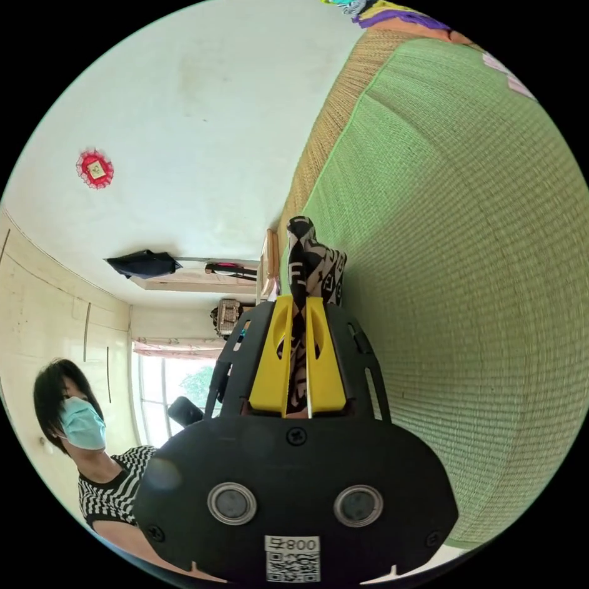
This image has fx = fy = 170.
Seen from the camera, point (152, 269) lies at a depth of 129 cm.
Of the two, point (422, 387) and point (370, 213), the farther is point (370, 213).
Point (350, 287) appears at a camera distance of 32 cm.
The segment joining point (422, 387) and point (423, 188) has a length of 23 cm.
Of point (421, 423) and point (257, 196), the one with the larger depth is point (257, 196).
